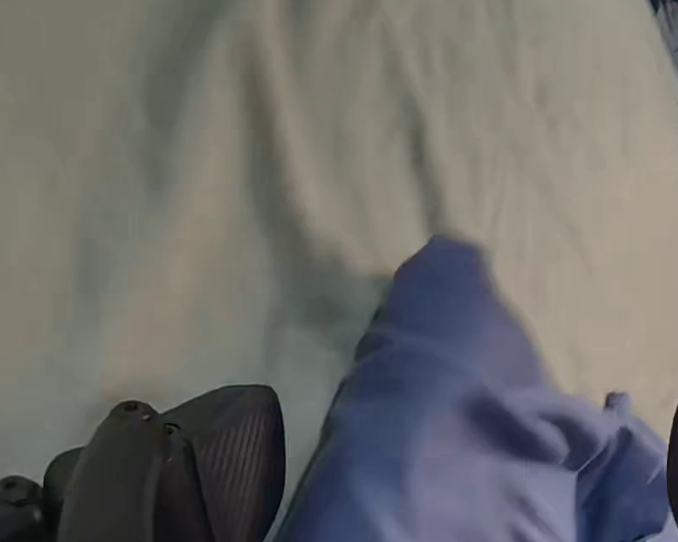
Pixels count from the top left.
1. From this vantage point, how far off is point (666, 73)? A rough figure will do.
79 centimeters
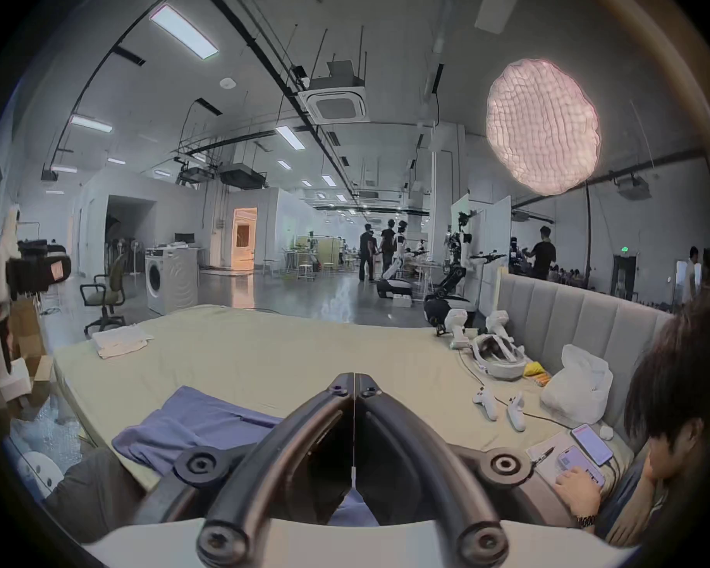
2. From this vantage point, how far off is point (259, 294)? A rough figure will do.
403 centimeters
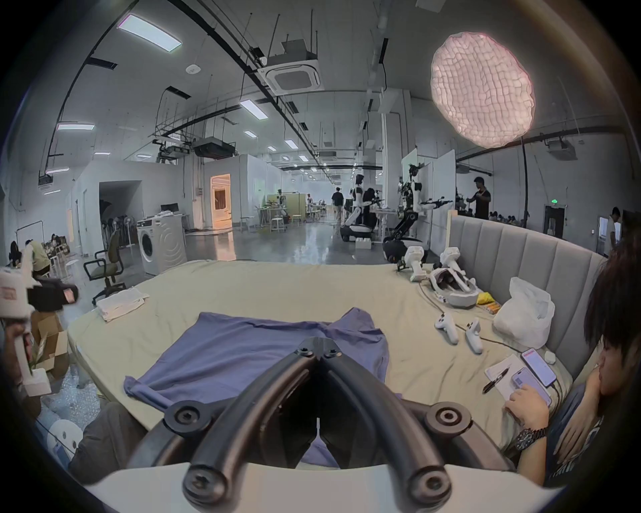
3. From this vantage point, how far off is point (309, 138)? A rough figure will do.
757 centimeters
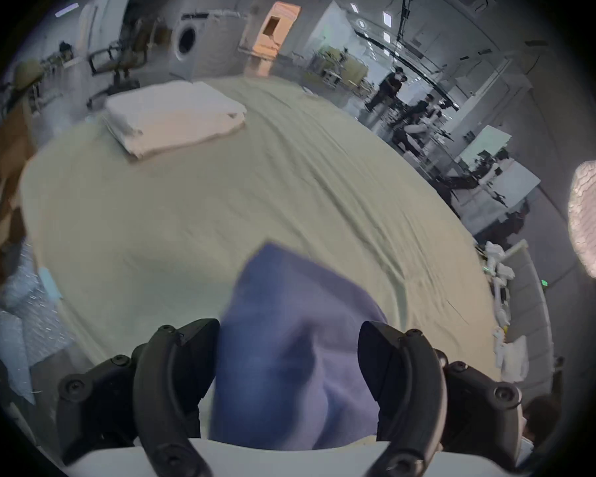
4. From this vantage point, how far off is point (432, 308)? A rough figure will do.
31 centimeters
